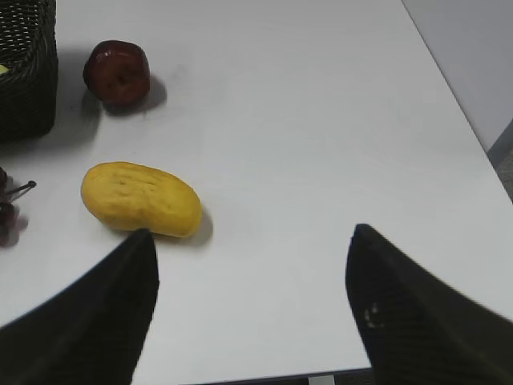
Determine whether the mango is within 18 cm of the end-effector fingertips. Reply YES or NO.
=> NO
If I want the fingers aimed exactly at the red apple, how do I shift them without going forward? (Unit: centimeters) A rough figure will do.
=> left by 14; up by 0
